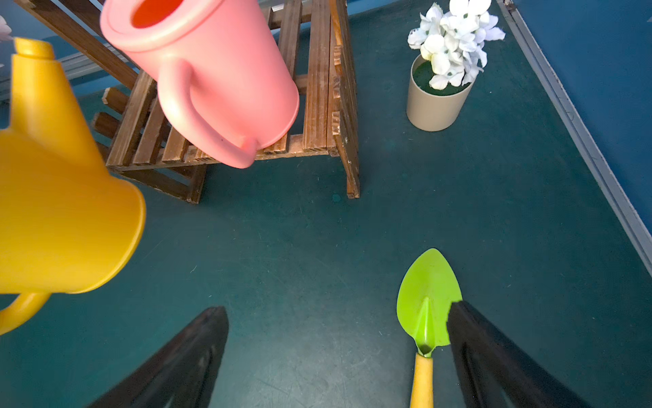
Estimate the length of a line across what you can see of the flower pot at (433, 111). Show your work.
Real size ≈ 8.0 cm
Edge pixels: (408, 86), (459, 111)
Size in pixels = √((459 - 408)² + (111 - 86)²) = 57 px
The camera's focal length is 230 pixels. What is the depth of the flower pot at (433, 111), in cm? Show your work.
Depth = focal length × real size / size in pixels = 230 × 8.0 / 57 = 32.3 cm
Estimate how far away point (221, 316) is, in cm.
9.0
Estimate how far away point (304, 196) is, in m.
0.377
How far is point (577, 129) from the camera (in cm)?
33.4
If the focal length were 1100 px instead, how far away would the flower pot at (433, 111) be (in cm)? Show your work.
Depth = focal length × real size / size in pixels = 1100 × 8.0 / 57 = 154.4 cm
